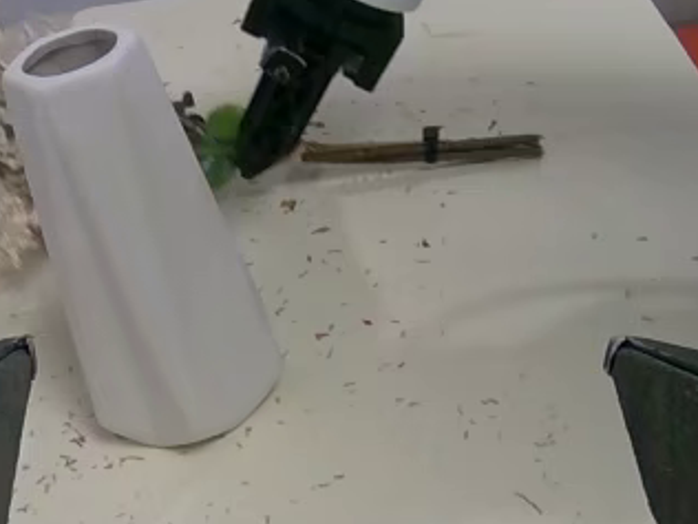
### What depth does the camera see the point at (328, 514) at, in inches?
approximately 10.9 in

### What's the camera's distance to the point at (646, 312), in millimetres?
approximately 330 mm

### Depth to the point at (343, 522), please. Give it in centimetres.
approximately 27.4 cm

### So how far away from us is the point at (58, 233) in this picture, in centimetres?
approximately 26.1 cm

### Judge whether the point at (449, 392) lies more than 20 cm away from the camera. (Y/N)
Y

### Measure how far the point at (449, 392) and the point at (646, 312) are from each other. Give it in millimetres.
approximately 79 mm

